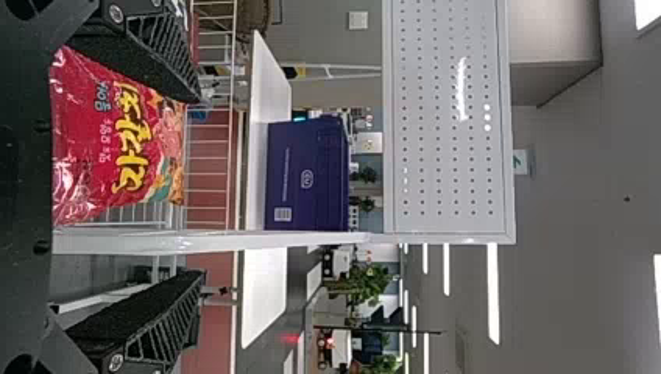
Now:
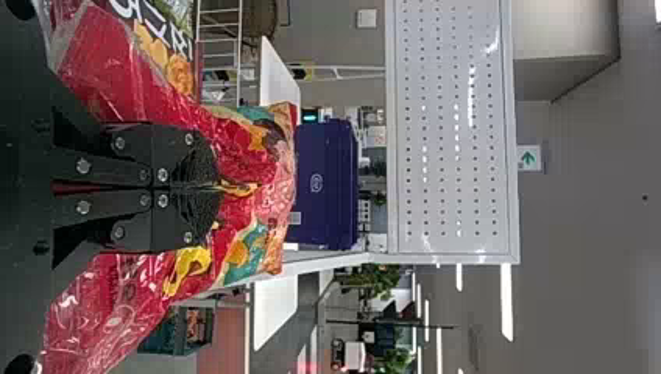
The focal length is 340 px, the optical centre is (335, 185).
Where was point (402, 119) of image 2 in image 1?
[399, 99]
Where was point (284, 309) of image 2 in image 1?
[272, 308]
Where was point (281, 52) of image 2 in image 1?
[272, 47]
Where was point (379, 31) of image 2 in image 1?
[373, 31]
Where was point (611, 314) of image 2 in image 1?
[596, 314]
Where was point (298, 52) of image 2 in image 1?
[290, 51]
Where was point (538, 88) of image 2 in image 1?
[525, 93]
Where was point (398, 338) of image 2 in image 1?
[385, 345]
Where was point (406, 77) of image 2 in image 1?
[402, 57]
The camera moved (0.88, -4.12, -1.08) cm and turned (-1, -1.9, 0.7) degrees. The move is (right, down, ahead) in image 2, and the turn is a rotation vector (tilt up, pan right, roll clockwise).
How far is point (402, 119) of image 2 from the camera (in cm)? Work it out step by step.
In image 1: (399, 99)
Lens distortion: small
With the camera's turn undone = (399, 99) rotated by (1, 1.9, -0.7) degrees = (410, 91)
Disparity in y = 91 − 119 = -28 px
Pixels from centre = 91 − 185 = -94 px
Depth = (focal length × move down − pixels from centre × move ahead) / disparity = (340 × (-4.12) − (-94) × (-1.08)) / (-28) = (-1400.8 − 101.52) / (-28) = -1502.32 / (-28) = 53.7 cm
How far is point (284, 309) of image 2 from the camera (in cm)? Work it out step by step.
In image 1: (272, 308)
Lens distortion: small
With the camera's turn undone = (272, 308) rotated by (1, 1.9, -0.7) degrees = (285, 301)
Disparity in y = 301 − 309 = -8 px, too small to triangulate
Depth by eye ≈ 153.3 cm
